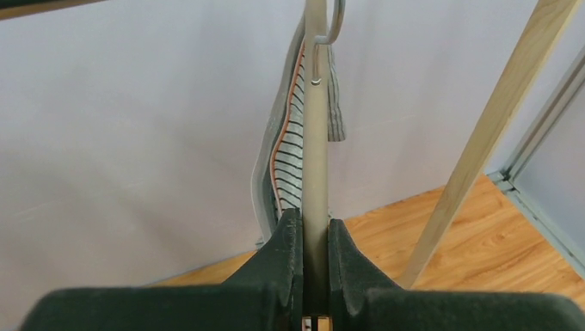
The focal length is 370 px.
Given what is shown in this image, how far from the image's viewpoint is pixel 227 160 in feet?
1.59

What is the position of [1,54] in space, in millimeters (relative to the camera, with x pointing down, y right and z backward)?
(-87, -228, -312)

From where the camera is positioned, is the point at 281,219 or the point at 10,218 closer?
the point at 281,219

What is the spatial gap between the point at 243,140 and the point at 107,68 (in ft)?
0.56

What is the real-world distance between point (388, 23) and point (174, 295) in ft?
1.46

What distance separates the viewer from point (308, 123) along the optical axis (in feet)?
0.47

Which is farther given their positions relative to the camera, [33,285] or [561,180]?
[561,180]

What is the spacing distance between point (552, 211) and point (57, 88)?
901 mm

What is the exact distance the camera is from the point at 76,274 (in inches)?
20.99

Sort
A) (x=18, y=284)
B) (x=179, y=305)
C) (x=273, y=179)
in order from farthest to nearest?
1. (x=18, y=284)
2. (x=273, y=179)
3. (x=179, y=305)

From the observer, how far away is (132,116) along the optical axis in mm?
392

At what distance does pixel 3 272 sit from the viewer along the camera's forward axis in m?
0.48

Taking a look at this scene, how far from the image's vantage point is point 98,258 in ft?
1.72

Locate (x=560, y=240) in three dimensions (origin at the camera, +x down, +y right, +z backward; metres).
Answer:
(0.158, 0.566, -0.730)

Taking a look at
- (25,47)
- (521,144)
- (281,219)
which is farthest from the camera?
(521,144)

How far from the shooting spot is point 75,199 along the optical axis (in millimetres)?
439

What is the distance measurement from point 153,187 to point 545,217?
78.9cm

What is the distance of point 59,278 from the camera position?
0.52 metres

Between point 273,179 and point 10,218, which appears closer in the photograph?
point 273,179

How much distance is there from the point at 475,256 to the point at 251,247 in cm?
41.3

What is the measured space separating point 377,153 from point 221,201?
0.844 ft

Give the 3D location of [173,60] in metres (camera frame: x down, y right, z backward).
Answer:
(-0.099, -0.112, -0.366)

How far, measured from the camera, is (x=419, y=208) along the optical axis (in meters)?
0.74
